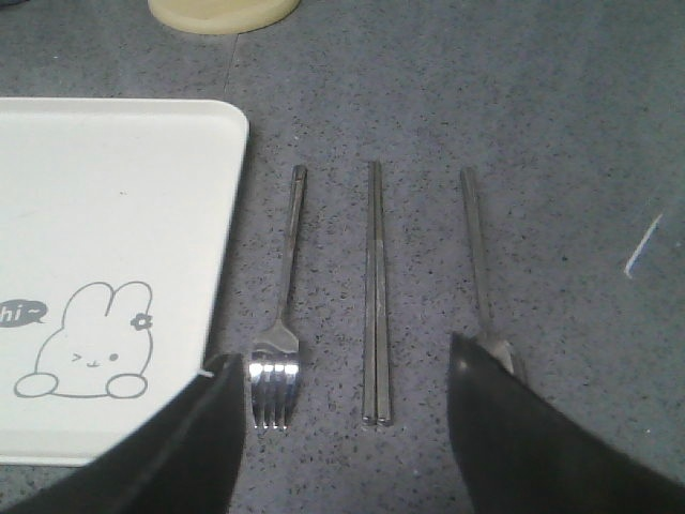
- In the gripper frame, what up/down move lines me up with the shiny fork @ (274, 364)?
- Down 8.6cm.
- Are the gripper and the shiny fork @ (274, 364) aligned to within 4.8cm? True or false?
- False.
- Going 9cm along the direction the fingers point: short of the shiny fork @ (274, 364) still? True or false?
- True.
